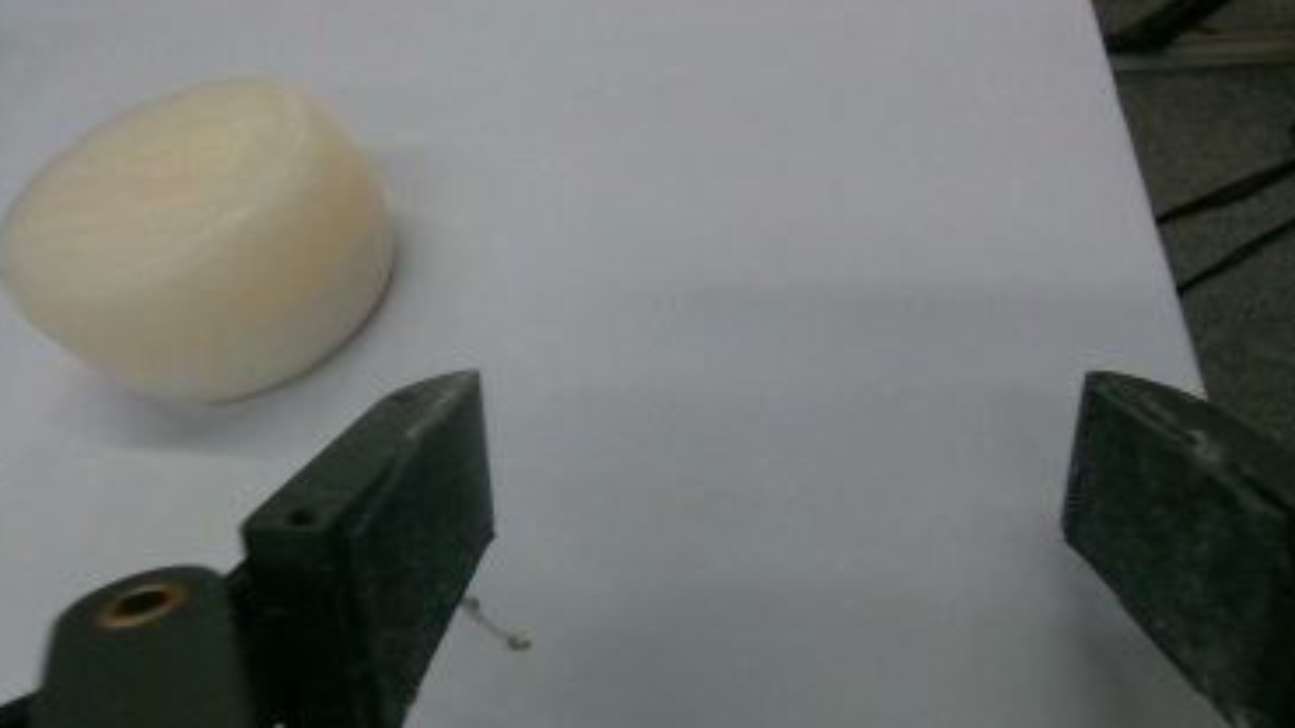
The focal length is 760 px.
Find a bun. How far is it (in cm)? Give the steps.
Pixel: (194, 246)
Edges: (70, 348), (347, 140)
Apparent size = √((347 − 70)² + (348 − 140)²) = 346 px
Physical size ≈ 6.0 cm
Depth = focal length × physical size ÷ apparent size = 760 × 6.0 ÷ 346 = 13.2 cm
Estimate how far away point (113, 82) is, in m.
0.244
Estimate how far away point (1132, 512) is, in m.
0.082
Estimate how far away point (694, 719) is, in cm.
10.5
